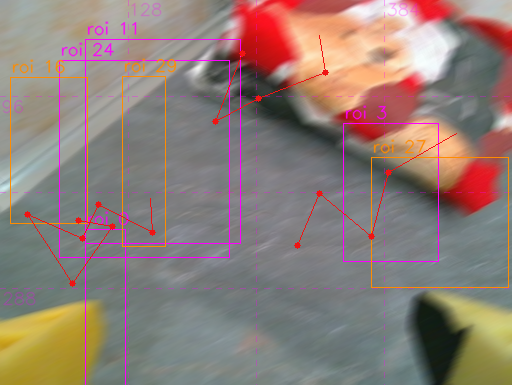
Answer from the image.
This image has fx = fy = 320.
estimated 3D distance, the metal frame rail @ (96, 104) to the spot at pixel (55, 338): 9.7 inches
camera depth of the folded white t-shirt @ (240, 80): 10.0 inches
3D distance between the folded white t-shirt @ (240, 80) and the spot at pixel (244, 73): 0.3 inches
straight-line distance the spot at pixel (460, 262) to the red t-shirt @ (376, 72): 5.5 inches
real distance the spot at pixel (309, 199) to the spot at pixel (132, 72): 9.7 inches
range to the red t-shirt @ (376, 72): 8.8 inches
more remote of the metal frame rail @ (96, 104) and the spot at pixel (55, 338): the metal frame rail @ (96, 104)
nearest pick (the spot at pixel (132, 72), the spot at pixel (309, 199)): the spot at pixel (309, 199)
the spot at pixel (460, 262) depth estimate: 8.0 inches
